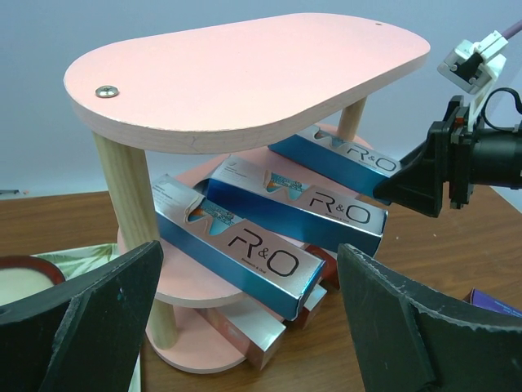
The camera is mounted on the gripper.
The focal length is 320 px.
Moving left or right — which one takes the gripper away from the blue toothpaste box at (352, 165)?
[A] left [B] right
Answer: [A] left
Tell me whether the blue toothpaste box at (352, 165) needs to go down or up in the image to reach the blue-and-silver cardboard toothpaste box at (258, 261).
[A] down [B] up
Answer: [A] down
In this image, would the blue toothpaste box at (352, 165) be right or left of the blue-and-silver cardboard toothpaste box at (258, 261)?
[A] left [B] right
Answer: [B] right
